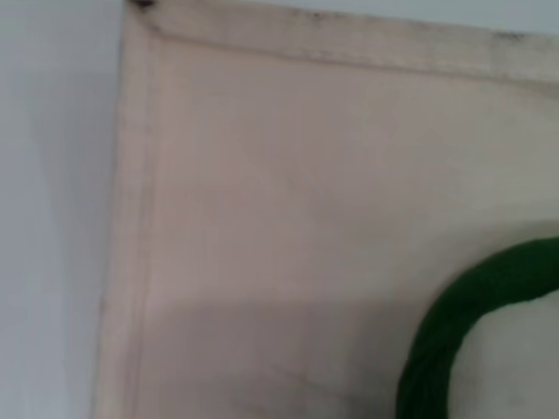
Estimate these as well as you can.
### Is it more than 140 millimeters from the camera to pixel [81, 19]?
Yes

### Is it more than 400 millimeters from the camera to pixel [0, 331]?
No

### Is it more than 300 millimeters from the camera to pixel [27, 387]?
No

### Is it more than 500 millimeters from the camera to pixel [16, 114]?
No

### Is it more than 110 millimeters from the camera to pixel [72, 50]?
Yes

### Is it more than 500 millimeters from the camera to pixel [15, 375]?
No

